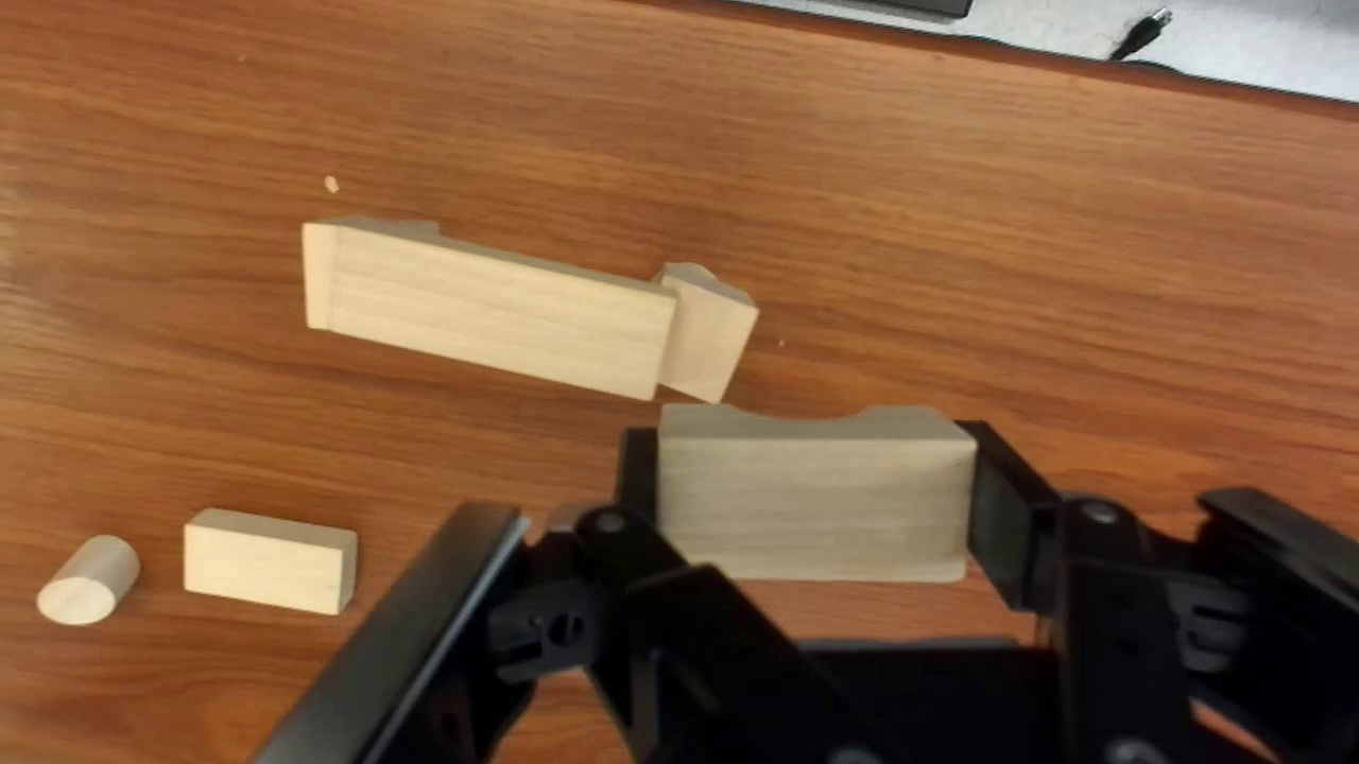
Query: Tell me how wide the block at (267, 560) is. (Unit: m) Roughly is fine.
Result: Something like 0.04m.
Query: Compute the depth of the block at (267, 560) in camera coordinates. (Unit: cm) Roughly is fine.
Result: 32cm, roughly.
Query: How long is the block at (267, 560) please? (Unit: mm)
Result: Roughly 69mm.
